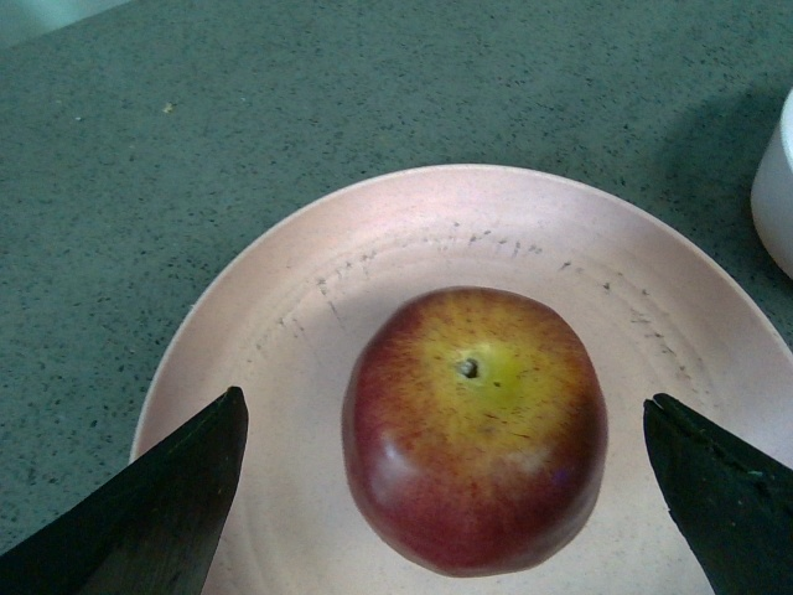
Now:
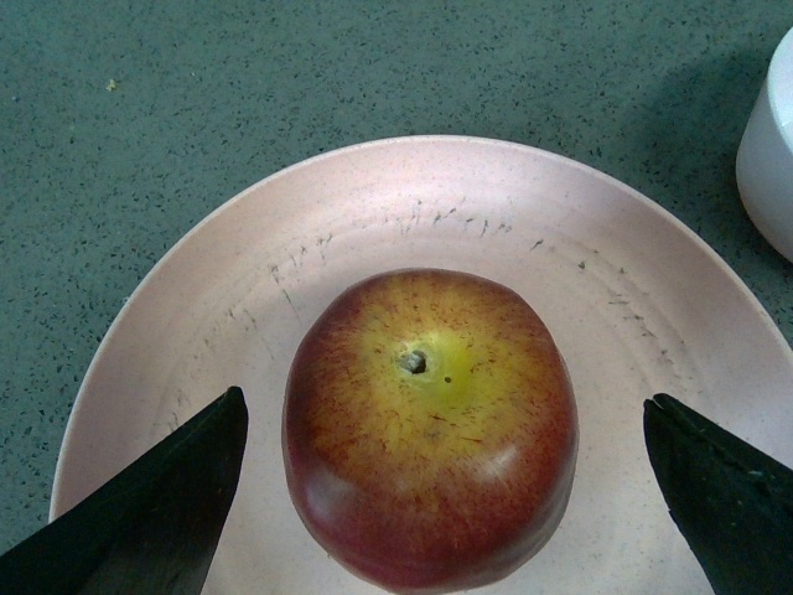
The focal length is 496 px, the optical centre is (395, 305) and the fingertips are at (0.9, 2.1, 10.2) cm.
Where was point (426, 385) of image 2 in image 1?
[479, 388]
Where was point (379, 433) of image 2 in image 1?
[441, 427]
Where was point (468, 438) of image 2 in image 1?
[518, 434]
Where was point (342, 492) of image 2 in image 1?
[406, 478]
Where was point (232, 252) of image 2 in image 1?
[284, 266]
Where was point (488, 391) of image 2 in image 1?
[534, 394]
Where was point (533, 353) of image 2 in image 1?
[571, 364]
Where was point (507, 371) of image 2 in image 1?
[550, 378]
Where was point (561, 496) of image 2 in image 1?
[594, 489]
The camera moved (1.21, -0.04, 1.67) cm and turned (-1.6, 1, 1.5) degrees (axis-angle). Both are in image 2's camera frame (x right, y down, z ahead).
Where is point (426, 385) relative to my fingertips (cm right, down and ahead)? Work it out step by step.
In image 1: (479, 388)
Lens distortion: small
Without the rotation = (479, 388) rotated by (1.6, -1, -1.5) degrees = (472, 372)
Disparity in x = 472 - 426 = 46 px
Pixels from centre = 472 - 395 = 77 px
Depth = (focal length * move right - pixels from centre * move ahead) / disparity = (496 * 1.21 - 77 * 1.67) / 46 = (600.16 - 128.59) / 46 = 471.57 / 46 = 10.3 cm
Right of the camera = (x - centre x) * depth / focal length = (426 - 395) * 10.3 / 496 = 0.6 cm
Down from the camera = (y - centre y) * depth / focal length = (385 - 305) * 10.3 / 496 = 1.7 cm
Offset = (right, down, depth) - fingertips = (0.6, 1.7, 10.3) - (0.9, 2.1, 10.2) = (-0.3, -0.4, 0.1) cm
Between the fingers? yes
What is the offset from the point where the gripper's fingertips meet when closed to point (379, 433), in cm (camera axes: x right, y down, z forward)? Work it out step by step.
In image 1: (441, 427)
Lens distortion: small
Without the rotation = (441, 427) rotated by (1.6, -1, -1.5) degrees = (435, 411)
Disparity in x = 435 - 379 = 56 px
Pixels from centre = 435 - 395 = 40 px
Depth = (focal length * move right - pixels from centre * move ahead) / disparity = (496 * 1.21 - 40 * 1.67) / 56 = (600.16 - 66.8) / 56 = 533.36 / 56 = 9.5 cm
Right of the camera = (x - centre x) * depth / focal length = (379 - 395) * 9.5 / 496 = -0.3 cm
Down from the camera = (y - centre y) * depth / focal length = (433 - 305) * 9.5 / 496 = 2.5 cm
Offset = (right, down, depth) - fingertips = (-0.3, 2.5, 9.5) - (0.9, 2.1, 10.2) = (-1.2, 0.4, -0.7) cm
Between the fingers? yes
